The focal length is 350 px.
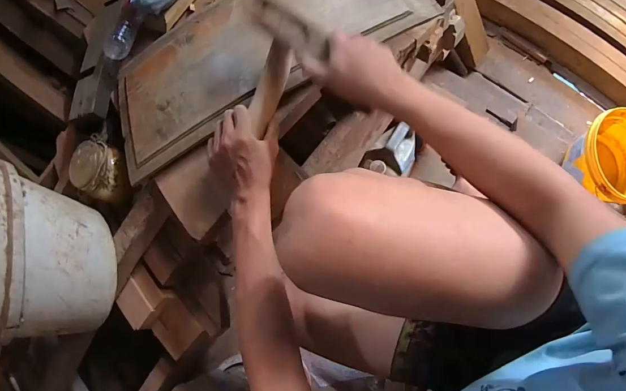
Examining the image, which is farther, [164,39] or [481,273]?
[164,39]

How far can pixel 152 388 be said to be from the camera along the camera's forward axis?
0.685 metres

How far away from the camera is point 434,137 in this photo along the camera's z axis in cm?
32.5

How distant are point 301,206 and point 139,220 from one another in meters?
0.440

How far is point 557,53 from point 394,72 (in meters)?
1.098

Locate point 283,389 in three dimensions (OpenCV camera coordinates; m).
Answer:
(-0.039, 0.213, 0.341)

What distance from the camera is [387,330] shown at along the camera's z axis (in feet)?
1.587

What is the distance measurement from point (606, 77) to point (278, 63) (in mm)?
1213

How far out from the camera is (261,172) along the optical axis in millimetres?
449

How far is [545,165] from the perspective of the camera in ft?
0.854

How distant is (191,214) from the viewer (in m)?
0.505

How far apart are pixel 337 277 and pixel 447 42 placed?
73.5 cm

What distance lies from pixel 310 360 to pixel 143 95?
35.62 inches

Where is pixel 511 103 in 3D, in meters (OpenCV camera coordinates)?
(0.694, -0.321, 1.056)

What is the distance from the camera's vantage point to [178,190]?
1.715 feet

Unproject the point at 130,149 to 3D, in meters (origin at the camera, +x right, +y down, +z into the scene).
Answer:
(-0.320, -0.072, 0.544)

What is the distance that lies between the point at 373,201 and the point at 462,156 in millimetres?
121

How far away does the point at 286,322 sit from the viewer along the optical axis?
1.306 feet

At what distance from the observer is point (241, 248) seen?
428 mm
